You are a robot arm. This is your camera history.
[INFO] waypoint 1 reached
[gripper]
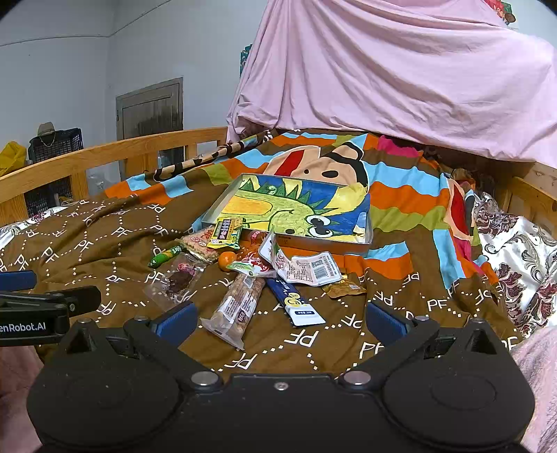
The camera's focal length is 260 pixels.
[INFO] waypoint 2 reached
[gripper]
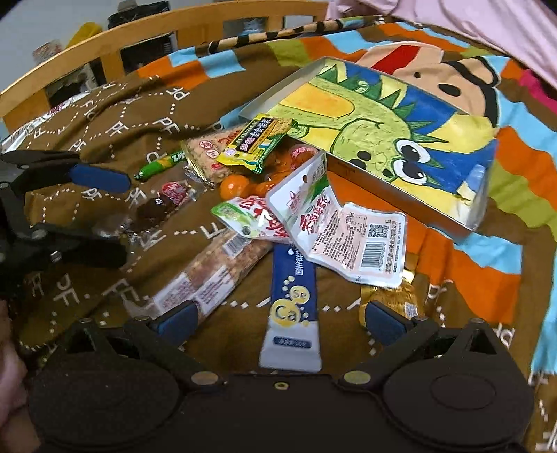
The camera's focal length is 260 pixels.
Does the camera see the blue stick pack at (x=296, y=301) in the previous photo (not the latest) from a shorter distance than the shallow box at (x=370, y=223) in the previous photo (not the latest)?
Yes
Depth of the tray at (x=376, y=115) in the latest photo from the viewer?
Its depth is about 364 mm.
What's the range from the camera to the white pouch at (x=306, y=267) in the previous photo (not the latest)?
Roughly 439 mm.
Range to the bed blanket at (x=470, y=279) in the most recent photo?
Roughly 206 mm.
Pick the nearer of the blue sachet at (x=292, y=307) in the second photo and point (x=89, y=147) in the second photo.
The blue sachet at (x=292, y=307) in the second photo is closest.
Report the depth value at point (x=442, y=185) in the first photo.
607 mm.
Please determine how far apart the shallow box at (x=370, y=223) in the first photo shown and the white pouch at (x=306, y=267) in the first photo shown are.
That's roughly 189 mm.
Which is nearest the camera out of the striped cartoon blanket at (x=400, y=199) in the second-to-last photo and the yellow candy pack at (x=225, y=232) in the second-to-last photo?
Looks like the yellow candy pack.
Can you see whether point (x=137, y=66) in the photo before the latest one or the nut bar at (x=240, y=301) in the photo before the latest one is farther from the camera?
It would be point (x=137, y=66) in the photo before the latest one.
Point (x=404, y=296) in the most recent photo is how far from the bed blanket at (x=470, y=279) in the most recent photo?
81 mm or so.
